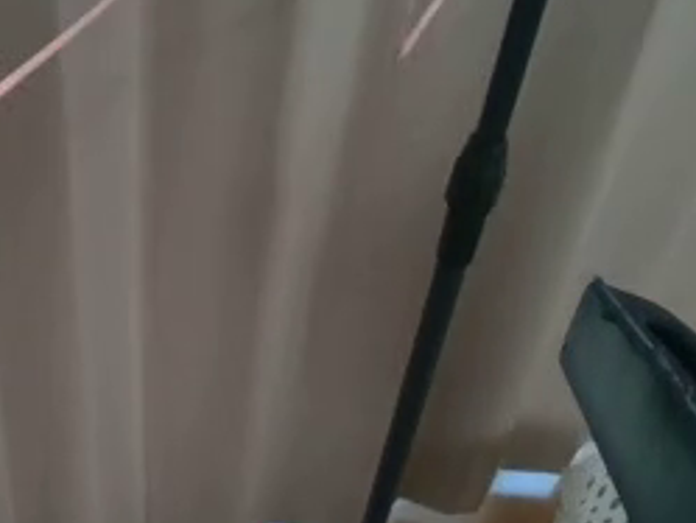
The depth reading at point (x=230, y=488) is 115.5 cm.
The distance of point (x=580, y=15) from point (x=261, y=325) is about 43.9 cm.
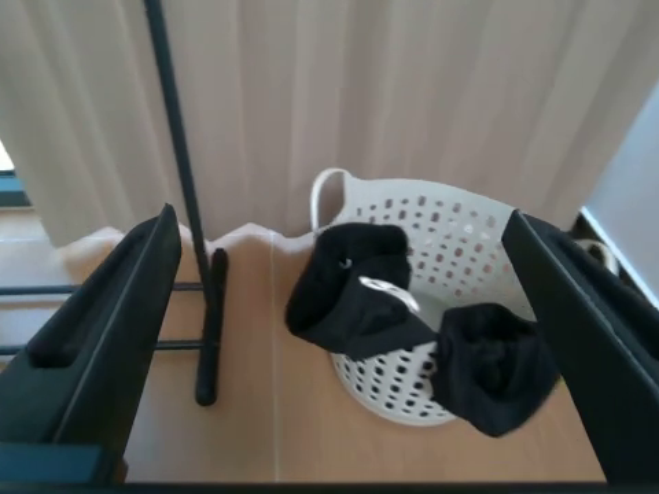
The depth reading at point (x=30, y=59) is 84.0 cm.
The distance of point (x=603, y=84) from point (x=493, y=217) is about 42.4 cm.
